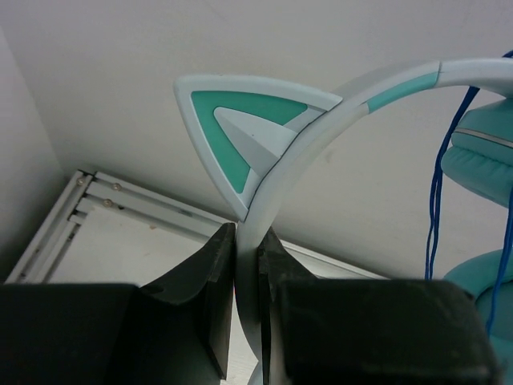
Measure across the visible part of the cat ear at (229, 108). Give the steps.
Real size ≈ 3.9 cm
Edges: (189, 76), (283, 152)
Apparent size = √((283 - 189)² + (152 - 76)²) = 121 px
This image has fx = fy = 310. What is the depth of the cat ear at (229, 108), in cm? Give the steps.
Distance = focal length · real size / apparent size = 310 · 3.9 / 121 = 10.0 cm
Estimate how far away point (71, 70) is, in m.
0.354
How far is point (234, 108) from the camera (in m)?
0.102
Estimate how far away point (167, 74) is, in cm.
33.2
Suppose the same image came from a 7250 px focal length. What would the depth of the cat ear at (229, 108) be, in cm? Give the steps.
Distance = focal length · real size / apparent size = 7250 · 3.9 / 121 = 233.7 cm
